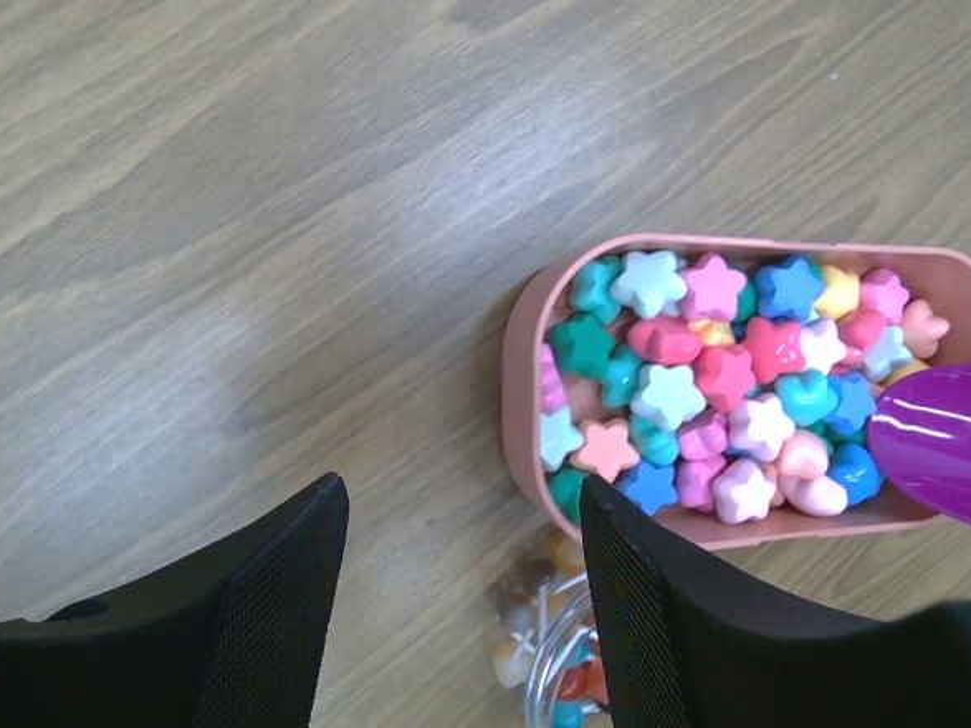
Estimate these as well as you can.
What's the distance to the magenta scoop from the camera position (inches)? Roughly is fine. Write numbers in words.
nine inches

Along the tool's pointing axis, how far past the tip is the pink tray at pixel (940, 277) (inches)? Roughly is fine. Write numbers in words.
four inches

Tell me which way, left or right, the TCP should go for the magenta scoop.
right

